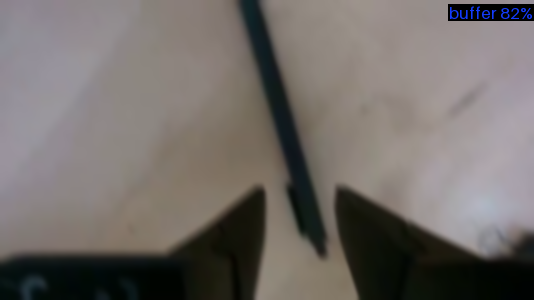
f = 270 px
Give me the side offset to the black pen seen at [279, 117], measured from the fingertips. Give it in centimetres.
left 0.5
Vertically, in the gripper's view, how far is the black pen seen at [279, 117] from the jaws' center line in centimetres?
up 2.5
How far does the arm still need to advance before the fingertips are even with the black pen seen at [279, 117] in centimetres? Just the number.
4.0
